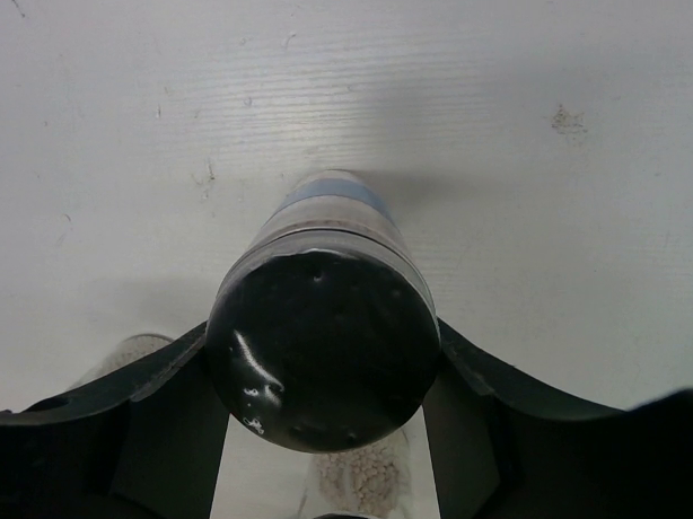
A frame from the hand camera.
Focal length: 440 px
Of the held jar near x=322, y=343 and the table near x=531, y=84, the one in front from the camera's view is the held jar.
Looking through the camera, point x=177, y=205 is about 26cm away.
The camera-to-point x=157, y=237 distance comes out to 26cm.
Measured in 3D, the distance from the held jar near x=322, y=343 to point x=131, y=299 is 22cm.
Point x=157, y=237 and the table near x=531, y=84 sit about 22cm from each other.
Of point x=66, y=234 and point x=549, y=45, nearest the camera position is point x=549, y=45.
